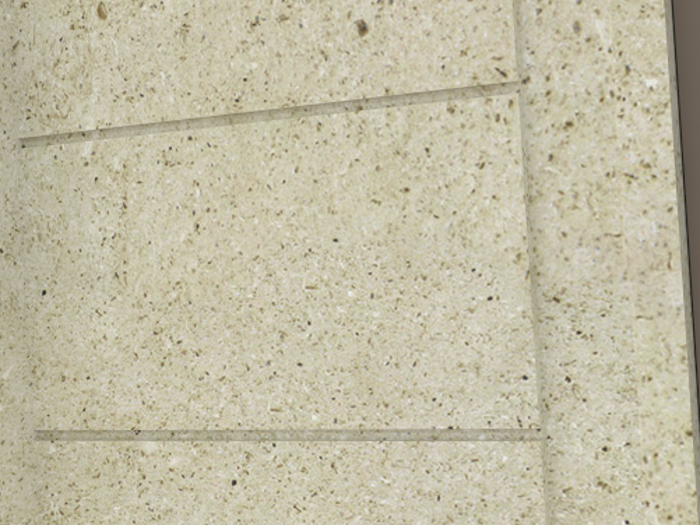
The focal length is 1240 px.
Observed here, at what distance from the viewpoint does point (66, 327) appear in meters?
2.29

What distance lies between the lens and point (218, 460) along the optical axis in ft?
7.05

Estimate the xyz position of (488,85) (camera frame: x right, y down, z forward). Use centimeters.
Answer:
(22, -28, 192)

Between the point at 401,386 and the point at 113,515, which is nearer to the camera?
the point at 401,386

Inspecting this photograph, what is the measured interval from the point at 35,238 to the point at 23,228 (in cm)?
3

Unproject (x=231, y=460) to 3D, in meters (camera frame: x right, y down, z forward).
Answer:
(-0.20, 0.33, 2.14)

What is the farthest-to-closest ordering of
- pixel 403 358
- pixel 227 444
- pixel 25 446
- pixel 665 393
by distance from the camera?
pixel 25 446, pixel 227 444, pixel 403 358, pixel 665 393

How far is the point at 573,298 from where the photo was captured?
1.88 metres

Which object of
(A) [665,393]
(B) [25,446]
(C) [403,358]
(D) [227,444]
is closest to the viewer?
(A) [665,393]

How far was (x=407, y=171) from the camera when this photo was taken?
77.6 inches

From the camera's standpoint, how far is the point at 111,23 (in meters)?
2.22

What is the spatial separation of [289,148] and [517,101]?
0.40 m

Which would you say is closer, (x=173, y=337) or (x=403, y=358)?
(x=403, y=358)

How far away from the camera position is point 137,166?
2.20m

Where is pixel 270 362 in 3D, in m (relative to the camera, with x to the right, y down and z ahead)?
(-0.13, 0.17, 2.10)

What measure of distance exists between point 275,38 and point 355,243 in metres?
0.37

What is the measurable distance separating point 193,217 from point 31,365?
1.45 ft

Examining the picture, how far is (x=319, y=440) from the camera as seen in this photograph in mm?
2065

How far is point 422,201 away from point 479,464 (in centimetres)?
42

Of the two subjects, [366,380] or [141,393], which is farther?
[141,393]

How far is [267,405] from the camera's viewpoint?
210 cm

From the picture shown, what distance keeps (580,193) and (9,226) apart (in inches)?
41.5

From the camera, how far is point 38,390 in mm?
2321
